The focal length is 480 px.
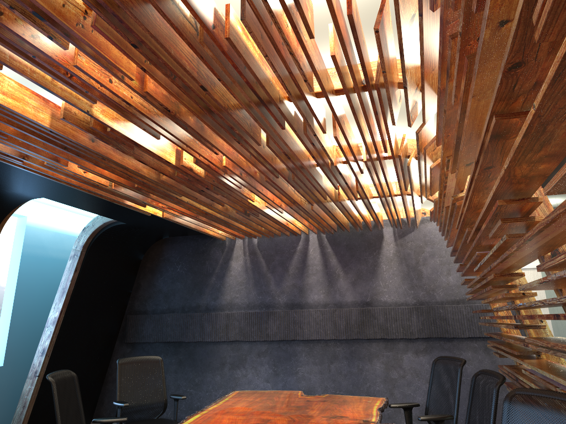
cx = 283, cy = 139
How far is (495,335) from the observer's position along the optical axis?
486 cm

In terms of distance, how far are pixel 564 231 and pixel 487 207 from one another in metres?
0.82

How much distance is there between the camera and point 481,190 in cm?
300

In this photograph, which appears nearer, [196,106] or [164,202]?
[196,106]

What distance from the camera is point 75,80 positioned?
286 centimetres

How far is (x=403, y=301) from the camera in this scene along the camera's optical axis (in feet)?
24.3

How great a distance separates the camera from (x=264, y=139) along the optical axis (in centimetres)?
430

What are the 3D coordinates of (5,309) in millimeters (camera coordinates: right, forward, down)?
(-4272, 7471, 2633)

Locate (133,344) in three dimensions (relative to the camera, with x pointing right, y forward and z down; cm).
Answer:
(-258, 836, 355)

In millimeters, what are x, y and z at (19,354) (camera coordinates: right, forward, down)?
(-4061, 7474, 3324)

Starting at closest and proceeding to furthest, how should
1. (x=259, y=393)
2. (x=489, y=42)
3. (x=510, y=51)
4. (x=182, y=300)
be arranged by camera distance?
(x=510, y=51) → (x=489, y=42) → (x=259, y=393) → (x=182, y=300)

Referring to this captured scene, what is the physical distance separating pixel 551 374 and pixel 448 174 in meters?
1.54

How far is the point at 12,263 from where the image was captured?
25.3 feet

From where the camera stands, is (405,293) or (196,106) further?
(405,293)

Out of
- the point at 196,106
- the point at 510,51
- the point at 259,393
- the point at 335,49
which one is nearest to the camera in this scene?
the point at 510,51

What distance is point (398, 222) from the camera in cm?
783

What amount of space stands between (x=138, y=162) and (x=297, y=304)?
439 centimetres

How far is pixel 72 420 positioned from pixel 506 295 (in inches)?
138

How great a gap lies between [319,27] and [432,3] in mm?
1569

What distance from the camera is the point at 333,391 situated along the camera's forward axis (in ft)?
23.8

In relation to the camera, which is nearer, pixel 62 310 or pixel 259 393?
pixel 259 393

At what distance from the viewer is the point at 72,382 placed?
4.14 meters

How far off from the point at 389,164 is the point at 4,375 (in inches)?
254
